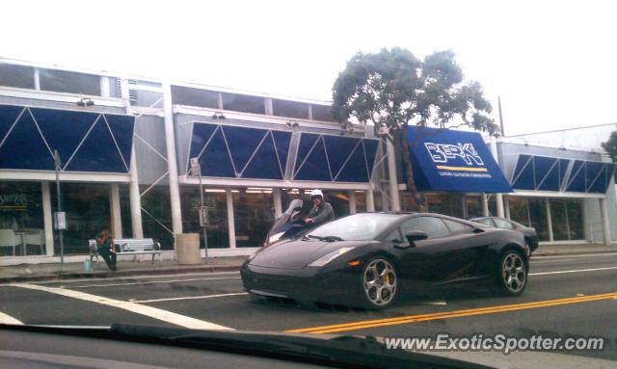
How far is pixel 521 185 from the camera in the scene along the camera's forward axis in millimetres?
30484

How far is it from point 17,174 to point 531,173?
2333 centimetres

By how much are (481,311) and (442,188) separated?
18.3 m

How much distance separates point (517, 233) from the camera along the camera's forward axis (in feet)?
29.8

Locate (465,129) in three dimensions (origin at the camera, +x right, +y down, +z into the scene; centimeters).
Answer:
(712, -250, 2844)

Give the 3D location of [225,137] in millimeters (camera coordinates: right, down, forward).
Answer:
(-2829, -1603, 21234)

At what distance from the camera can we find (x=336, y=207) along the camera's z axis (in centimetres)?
2548

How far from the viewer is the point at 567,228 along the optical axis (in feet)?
112

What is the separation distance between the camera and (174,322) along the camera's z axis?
633cm

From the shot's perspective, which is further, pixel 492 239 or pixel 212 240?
pixel 212 240

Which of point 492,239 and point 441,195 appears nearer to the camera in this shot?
point 492,239

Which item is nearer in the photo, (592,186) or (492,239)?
(492,239)

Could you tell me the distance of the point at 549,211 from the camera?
109 ft

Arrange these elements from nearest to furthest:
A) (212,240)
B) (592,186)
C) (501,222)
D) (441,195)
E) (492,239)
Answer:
(492,239) → (501,222) → (212,240) → (441,195) → (592,186)

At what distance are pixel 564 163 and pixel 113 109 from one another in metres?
23.4

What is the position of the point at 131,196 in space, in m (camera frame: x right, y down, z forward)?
(-5.63, 0.37, 19.91)

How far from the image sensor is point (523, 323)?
658 centimetres

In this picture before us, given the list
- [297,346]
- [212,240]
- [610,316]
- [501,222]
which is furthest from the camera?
[212,240]

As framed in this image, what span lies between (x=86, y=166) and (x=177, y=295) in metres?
11.2

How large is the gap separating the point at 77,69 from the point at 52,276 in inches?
322

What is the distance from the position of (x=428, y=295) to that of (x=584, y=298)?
2217 millimetres

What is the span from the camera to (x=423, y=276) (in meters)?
7.73

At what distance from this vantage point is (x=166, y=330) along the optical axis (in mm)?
3910
